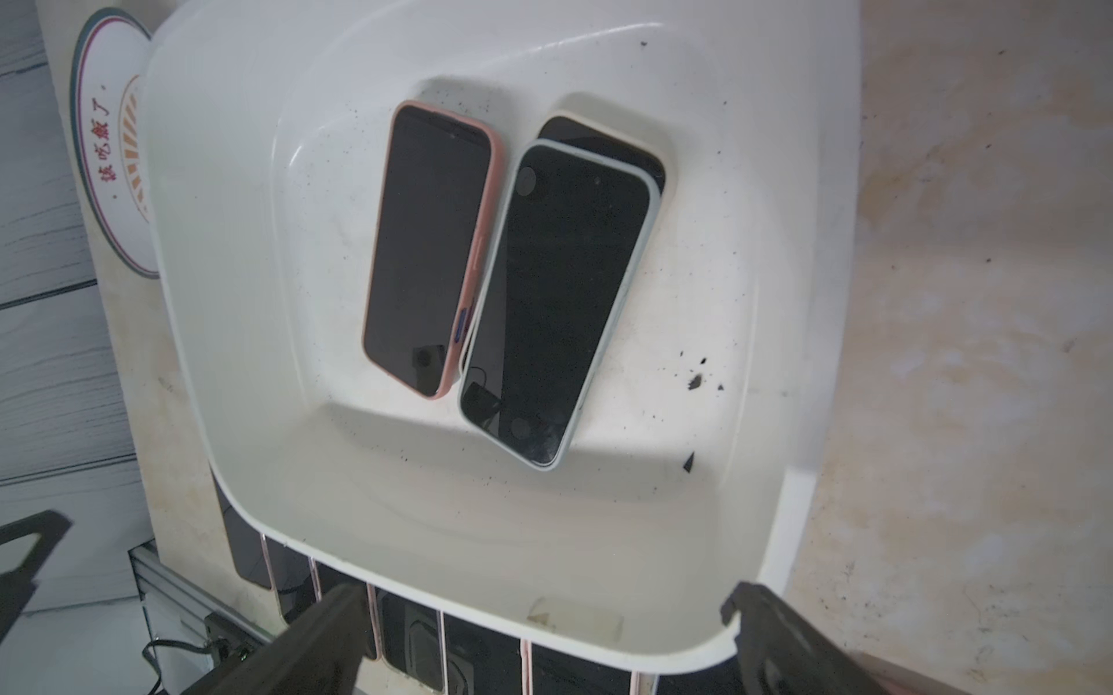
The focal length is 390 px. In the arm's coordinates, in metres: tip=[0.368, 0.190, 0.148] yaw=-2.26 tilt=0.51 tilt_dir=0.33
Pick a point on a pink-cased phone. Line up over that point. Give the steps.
Pink-cased phone: at (488, 204)
Spot straight below the gripper: (657, 420)
Gap right in the picture ≈ -0.088 m
Gap up in the picture ≈ 0.104 m
Picture right, in the arm's axes = (cos(yaw), sin(yaw)) = (cos(-2.26), sin(-2.26)) = (-0.636, -0.772)
Picture up, in the arm's axes = (-sin(yaw), cos(yaw)) = (0.772, -0.636)
Move = gap right × picture right + gap up × picture up = -0.088 × (-0.636, -0.772) + 0.104 × (0.772, -0.636) = (0.136, 0.002) m
New position = tip + move = (0.368, 0.190) + (0.136, 0.002) = (0.504, 0.192) m
Distance to move = √(0.136² + 0.002²) = 0.136 m
Lined up before moving (within 0.02 m)? 0.136 ≥ 0.02, so no
